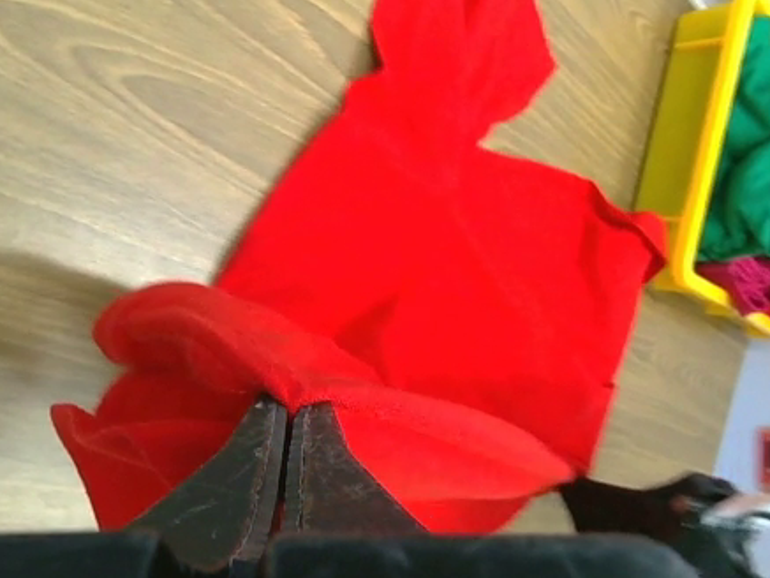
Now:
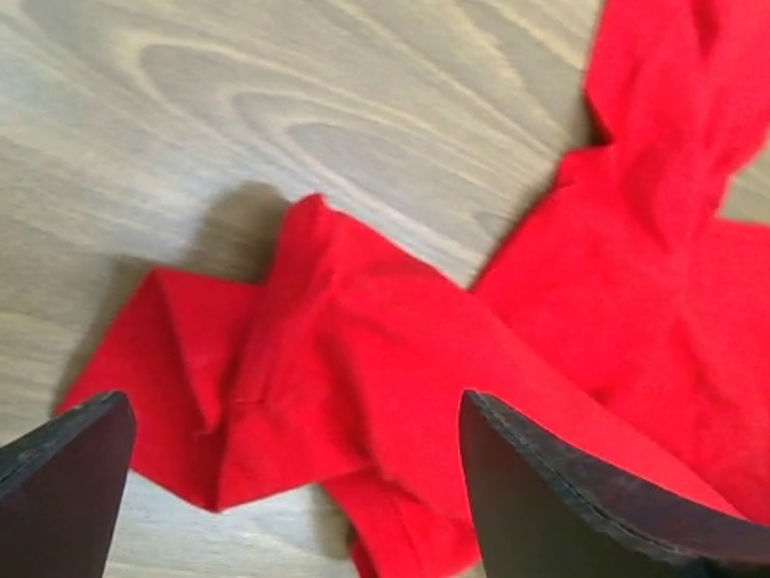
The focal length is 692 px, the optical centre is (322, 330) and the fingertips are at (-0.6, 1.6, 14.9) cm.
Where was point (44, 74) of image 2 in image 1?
out of view
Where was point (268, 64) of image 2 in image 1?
[101, 23]
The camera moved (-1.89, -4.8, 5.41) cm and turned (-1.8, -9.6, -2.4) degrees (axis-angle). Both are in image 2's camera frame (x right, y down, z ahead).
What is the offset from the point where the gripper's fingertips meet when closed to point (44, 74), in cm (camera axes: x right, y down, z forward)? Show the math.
In image 1: out of view, so can't triangulate
Estimated depth ~ 20.6 cm
Right of the camera = (x - centre x) * depth / focal length = (44 - 322) * 20.6 / 692 = -8.3 cm
Down from the camera = (y - centre y) * depth / focal length = (74 - 330) * 20.6 / 692 = -7.6 cm
From the fingertips = (right, down, depth) - fingertips = (-8.3, -7.6, 20.6) - (-0.6, 1.6, 14.9) = (-7.7, -9.2, 5.7) cm
Between the fingers? no
